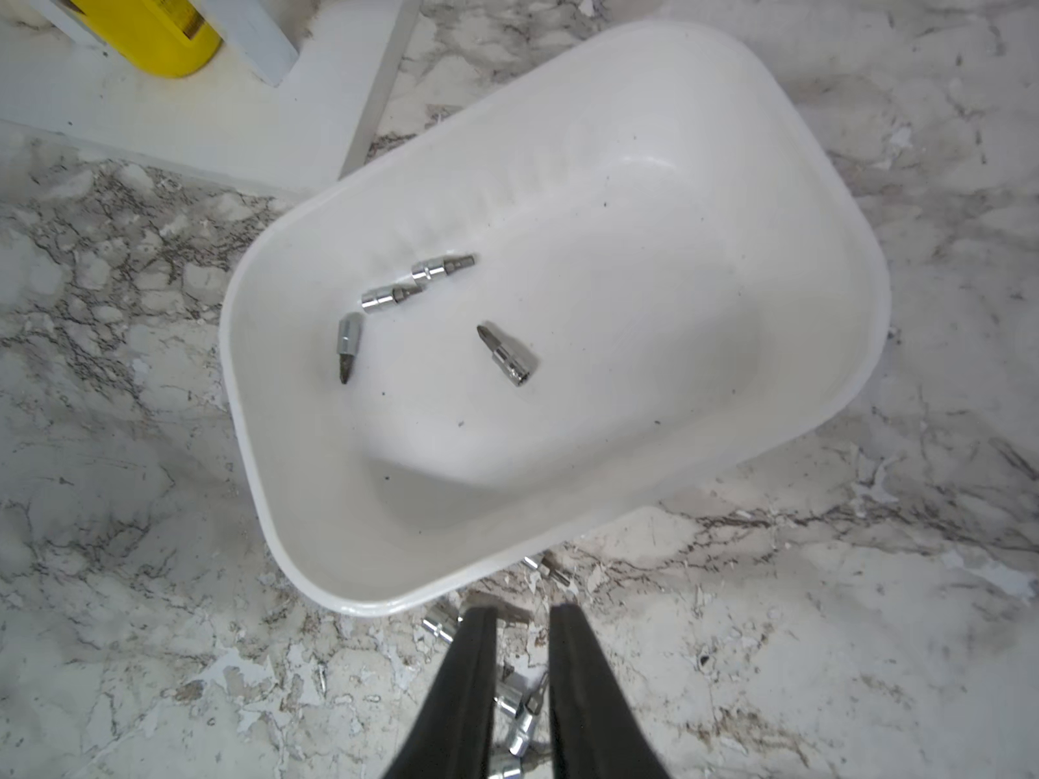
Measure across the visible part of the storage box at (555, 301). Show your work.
True size ~ 24.5 cm
Edge pixels: (239, 448), (836, 171)
Apparent size = sqrt((836 - 239)**2 + (448 - 171)**2) = 658 px
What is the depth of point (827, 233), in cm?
15.8
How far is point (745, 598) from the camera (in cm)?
19.5
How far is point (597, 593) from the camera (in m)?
0.21
